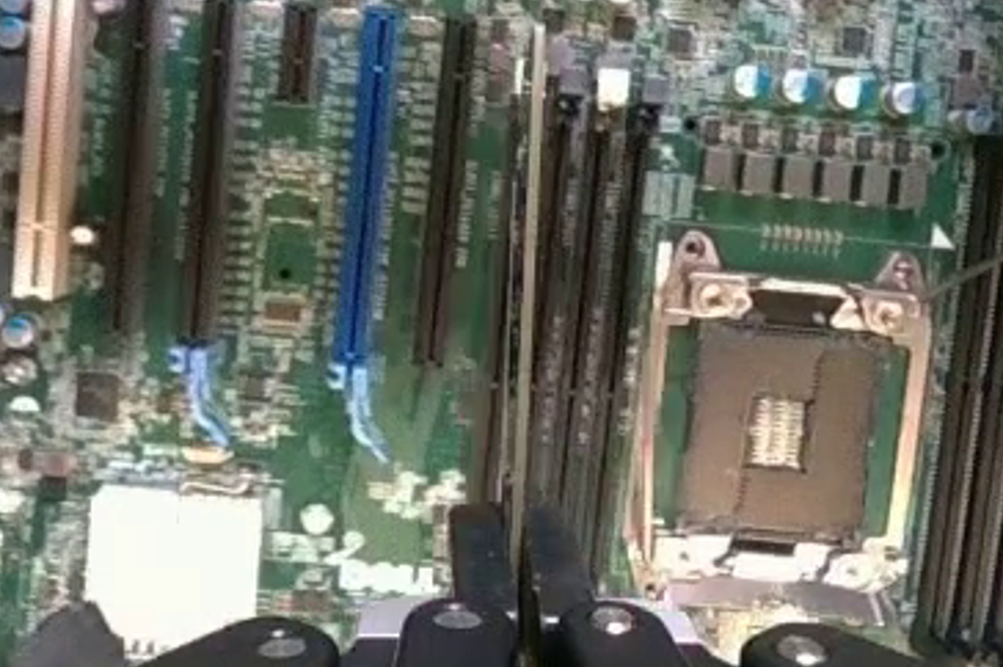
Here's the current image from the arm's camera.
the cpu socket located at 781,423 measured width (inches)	3.0
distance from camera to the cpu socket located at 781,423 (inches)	11.4
